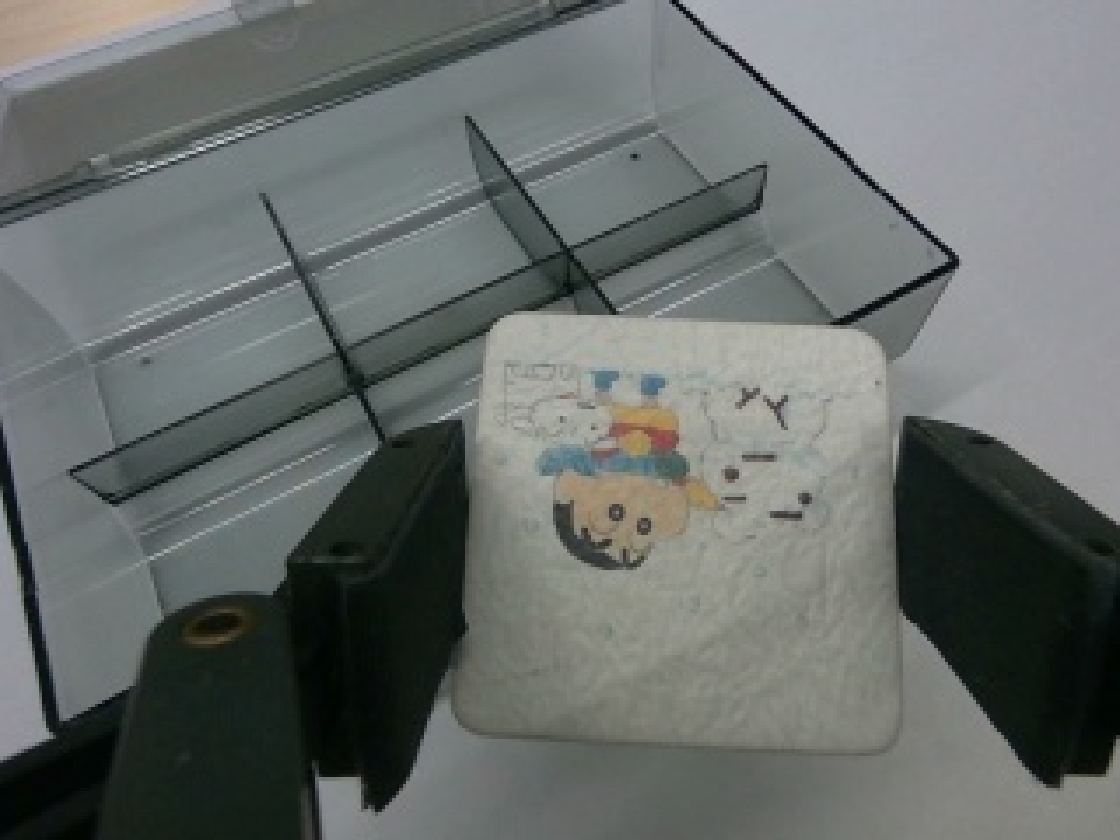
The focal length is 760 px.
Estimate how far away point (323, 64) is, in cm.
26.5
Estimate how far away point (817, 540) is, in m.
0.09
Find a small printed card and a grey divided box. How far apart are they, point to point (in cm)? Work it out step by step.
Small printed card: pixel (684, 572), depth ≈ 8.9 cm
Grey divided box: pixel (288, 187), depth ≈ 20.5 cm
Difference in the image plane ≈ 12.7 cm
Depth difference = 20.5 - 8.9 = 11.6 cm
Distance = sqrt(difference in the image plane^2 + depth difference^2) = sqrt(12.7^2 + 11.6^2) = 17.2 cm
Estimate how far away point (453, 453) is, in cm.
8.7
